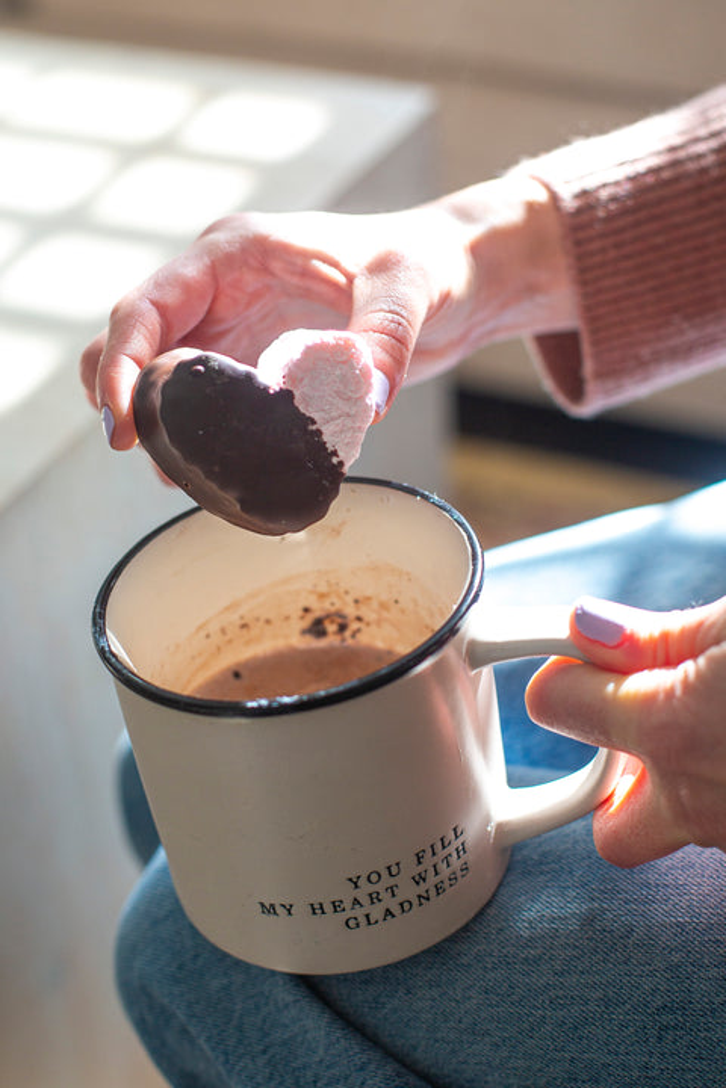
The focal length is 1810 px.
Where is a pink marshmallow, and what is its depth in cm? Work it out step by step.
Pixel: (327, 384)
Edge pixels: (285, 333), (365, 435)
Apparent size = sqrt((365 - 285)^2 + (435 - 333)^2) = 130 px
Actual size ≈ 3.2 cm
Depth = focal length * actual size / apparent size = 1810 * 3.2 / 130 = 44.6 cm
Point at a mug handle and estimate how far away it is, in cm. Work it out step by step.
Pixel: (572, 786)
Edge pixels: (515, 608), (560, 825)
Apparent size = sqrt((560 - 515)^2 + (825 - 608)^2) = 222 px
Actual size ≈ 5.4 cm
Depth = focal length * actual size / apparent size = 1810 * 5.4 / 222 = 44.0 cm
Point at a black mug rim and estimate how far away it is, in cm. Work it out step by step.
Pixel: (288, 700)
Edge pixels: (106, 667), (478, 594)
Apparent size = sqrt((478 - 106)^2 + (667 - 594)^2) = 379 px
Actual size ≈ 8.5 cm
Depth = focal length * actual size / apparent size = 1810 * 8.5 / 379 = 40.6 cm
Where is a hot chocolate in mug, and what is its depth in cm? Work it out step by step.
Pixel: (344, 756)
Edge pixels: (203, 511), (421, 946)
Apparent size = sqrt((421 - 203)^2 + (946 - 511)^2) = 487 px
Actual size ≈ 11.7 cm
Depth = focal length * actual size / apparent size = 1810 * 11.7 / 487 = 43.5 cm
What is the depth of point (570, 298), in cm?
62.1
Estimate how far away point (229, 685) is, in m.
0.50
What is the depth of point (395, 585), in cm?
48.9
